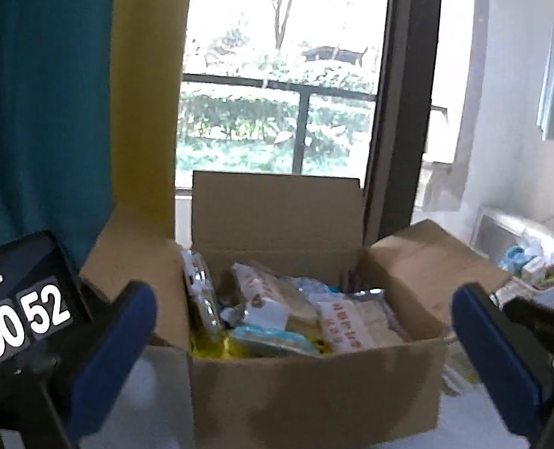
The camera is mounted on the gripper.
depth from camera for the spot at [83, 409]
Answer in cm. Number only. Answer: 7.1
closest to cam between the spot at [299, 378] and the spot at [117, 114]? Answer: spot at [299, 378]
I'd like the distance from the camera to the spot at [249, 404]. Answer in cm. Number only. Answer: 30.3
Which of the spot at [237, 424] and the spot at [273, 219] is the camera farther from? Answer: spot at [273, 219]
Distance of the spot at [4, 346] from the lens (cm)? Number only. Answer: 31.4
